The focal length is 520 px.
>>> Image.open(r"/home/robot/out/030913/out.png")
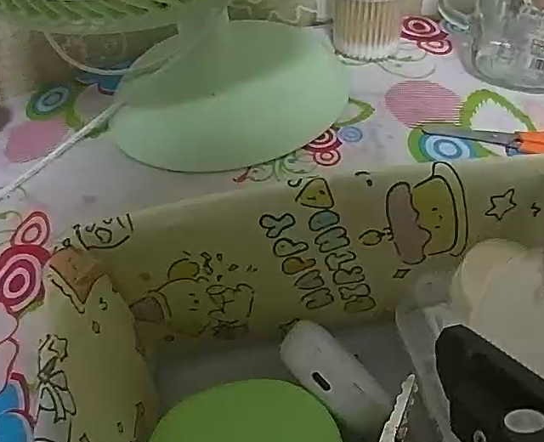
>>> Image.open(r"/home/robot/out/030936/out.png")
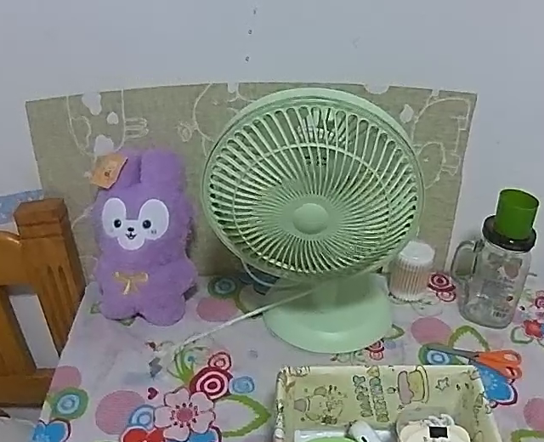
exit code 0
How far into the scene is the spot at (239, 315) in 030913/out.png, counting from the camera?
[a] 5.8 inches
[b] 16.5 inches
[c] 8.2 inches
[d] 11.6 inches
[c] 8.2 inches
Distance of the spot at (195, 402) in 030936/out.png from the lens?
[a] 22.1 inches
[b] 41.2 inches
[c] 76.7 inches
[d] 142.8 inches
[a] 22.1 inches
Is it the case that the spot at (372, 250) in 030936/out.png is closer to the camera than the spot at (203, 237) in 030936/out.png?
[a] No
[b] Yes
[b] Yes
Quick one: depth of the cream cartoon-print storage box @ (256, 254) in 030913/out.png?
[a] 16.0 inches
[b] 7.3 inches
[b] 7.3 inches
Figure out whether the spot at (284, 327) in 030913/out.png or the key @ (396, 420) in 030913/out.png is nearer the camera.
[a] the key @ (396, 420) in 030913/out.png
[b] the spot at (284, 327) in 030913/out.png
[a] the key @ (396, 420) in 030913/out.png
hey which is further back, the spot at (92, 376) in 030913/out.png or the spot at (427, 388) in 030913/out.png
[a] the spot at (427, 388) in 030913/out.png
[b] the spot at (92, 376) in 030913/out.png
[a] the spot at (427, 388) in 030913/out.png
